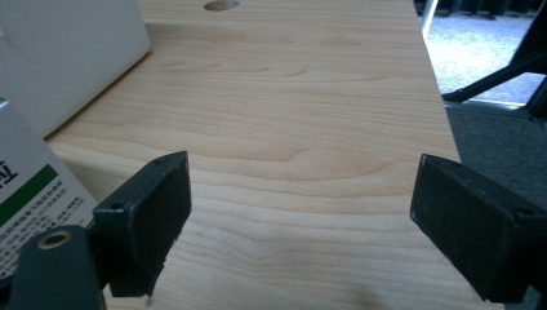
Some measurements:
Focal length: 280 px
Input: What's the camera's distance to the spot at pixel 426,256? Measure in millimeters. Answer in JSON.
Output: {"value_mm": 128}
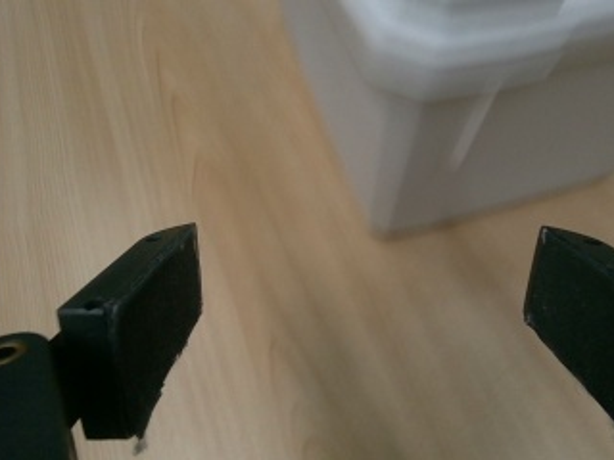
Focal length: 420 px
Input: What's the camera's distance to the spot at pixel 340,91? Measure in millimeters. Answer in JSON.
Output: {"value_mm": 212}
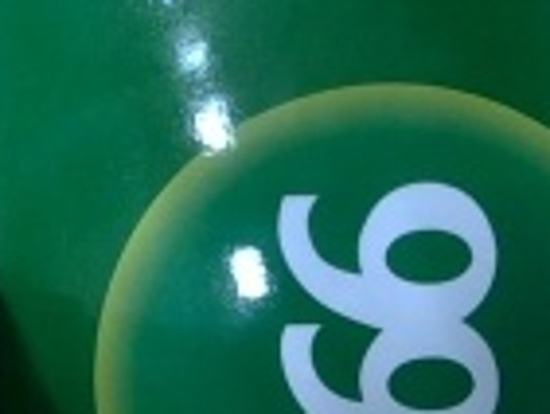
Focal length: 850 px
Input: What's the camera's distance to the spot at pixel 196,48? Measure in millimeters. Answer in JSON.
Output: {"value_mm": 79}
